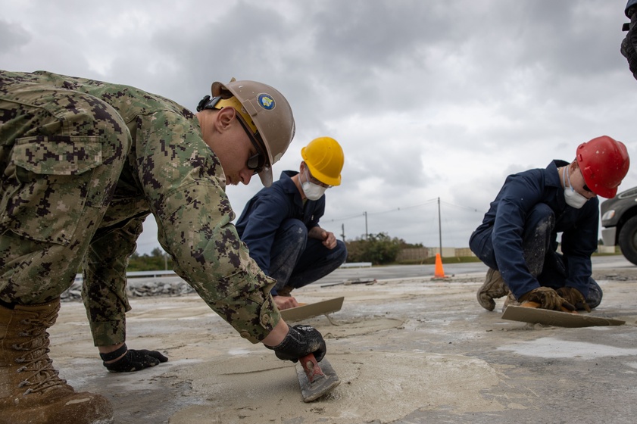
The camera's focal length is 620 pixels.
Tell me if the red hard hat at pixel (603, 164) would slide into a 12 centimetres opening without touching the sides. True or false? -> False
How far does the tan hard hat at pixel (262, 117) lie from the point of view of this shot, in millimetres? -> 1630 millimetres
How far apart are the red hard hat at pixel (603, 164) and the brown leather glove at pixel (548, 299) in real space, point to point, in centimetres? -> 65.5 centimetres
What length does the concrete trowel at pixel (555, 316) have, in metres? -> 0.440 metres
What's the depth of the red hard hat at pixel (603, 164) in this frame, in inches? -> 101.4 inches
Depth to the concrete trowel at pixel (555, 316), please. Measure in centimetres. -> 223.6 centimetres
